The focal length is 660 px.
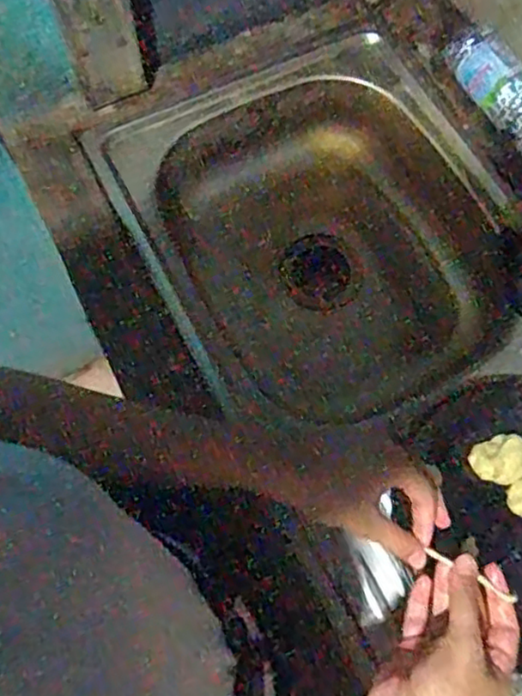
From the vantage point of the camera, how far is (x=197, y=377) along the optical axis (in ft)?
2.533

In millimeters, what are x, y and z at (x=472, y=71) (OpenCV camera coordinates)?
(252, -333, 756)

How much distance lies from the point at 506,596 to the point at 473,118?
551 mm

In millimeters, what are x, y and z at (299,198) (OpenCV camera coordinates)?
(50, -198, 837)

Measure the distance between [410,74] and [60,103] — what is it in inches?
16.98

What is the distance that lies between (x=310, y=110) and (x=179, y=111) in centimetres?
16.8

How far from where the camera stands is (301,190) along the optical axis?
0.837 meters

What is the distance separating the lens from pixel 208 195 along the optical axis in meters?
0.832

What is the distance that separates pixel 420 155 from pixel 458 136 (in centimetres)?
5.0

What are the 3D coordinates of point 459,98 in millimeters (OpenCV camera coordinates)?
(245, -311, 783)

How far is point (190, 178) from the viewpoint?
82.1 centimetres

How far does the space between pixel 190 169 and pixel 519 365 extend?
1.489 ft

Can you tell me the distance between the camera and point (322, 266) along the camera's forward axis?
81.8 cm

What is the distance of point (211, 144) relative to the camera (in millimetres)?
820

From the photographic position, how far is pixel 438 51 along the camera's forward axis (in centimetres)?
78.9

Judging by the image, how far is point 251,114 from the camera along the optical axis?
0.823 m

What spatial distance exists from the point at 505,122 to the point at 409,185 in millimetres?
132

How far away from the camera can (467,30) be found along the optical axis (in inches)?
29.99
